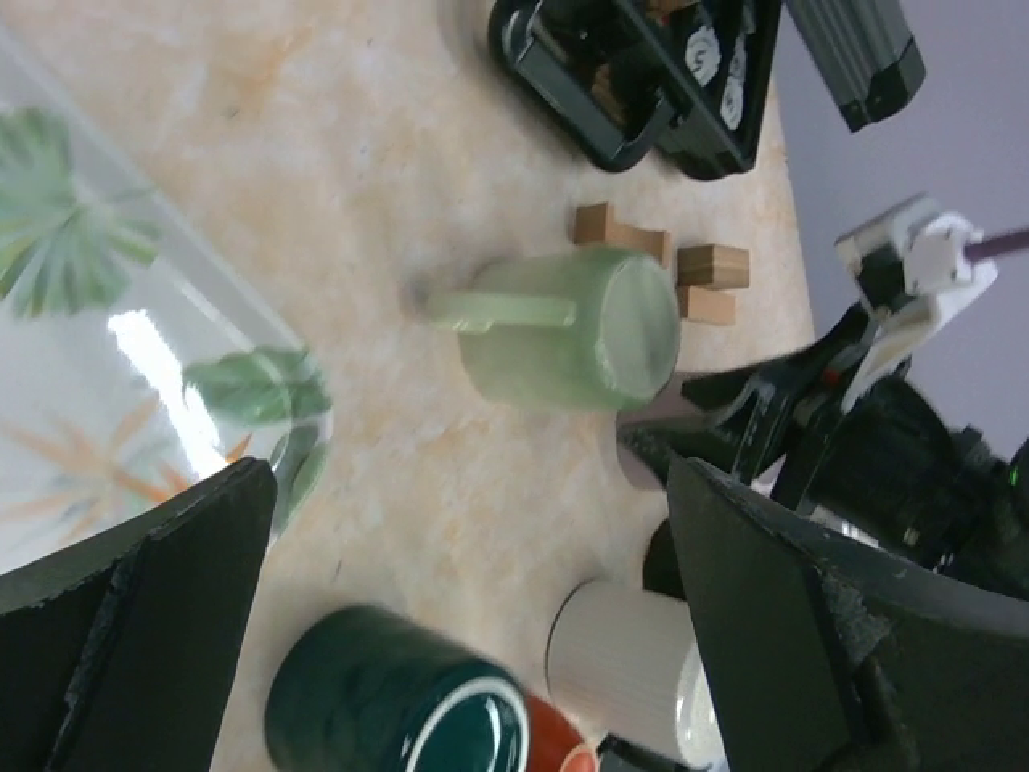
Does nudging the light green mug seen at (563, 320) on its left side, as the camera sees it, move it closer or farther, relative to the dark teal mug seen at (388, 703)?
=> farther
If the light green mug seen at (563, 320) is dragged toward the dark teal mug seen at (388, 703), which side of the light green mug seen at (563, 320) leads, left or right?
=> left
If you covered the right half of this photo with your hand, would most of the floral tray seen at (42, 362) still be visible?
=> yes
In pixel coordinates with the origin at the top-left and y increasing downward, which has the smaller y value: the light green mug seen at (563, 320) or the dark teal mug seen at (388, 703)?
=> the light green mug
